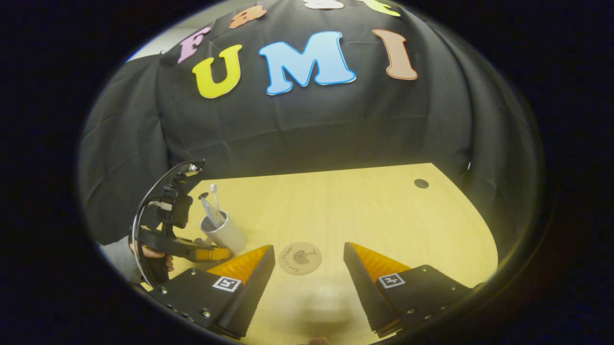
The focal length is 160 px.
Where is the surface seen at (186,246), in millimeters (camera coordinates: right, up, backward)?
(-209, -136, -177)

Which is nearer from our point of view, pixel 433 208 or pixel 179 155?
pixel 433 208

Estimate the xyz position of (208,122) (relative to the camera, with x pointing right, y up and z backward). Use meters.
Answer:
(-0.507, 0.318, -0.629)

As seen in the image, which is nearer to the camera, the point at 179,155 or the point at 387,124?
the point at 387,124

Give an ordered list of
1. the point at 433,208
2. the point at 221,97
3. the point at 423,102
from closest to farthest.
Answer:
the point at 433,208
the point at 423,102
the point at 221,97

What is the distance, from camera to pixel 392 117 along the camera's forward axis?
1.663 ft

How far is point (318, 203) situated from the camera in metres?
0.445

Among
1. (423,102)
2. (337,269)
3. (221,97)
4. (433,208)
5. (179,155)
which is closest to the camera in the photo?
(337,269)

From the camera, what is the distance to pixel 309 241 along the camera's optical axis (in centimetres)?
32.3

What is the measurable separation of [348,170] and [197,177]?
884 millimetres

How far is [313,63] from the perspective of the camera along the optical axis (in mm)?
434

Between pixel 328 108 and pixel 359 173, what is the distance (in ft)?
1.016

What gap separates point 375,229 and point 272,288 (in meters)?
0.273

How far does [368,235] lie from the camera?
312 millimetres

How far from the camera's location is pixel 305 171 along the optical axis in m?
0.711

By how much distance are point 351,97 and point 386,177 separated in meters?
0.360

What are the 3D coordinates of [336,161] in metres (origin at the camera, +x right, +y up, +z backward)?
(0.123, 0.075, -0.658)

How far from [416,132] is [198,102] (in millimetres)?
1068

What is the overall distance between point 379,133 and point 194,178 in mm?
1076

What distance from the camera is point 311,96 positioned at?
1.712 feet

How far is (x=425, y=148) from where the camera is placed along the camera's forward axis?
0.543 metres

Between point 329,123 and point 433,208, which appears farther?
point 329,123

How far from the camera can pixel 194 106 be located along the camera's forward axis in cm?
58.2
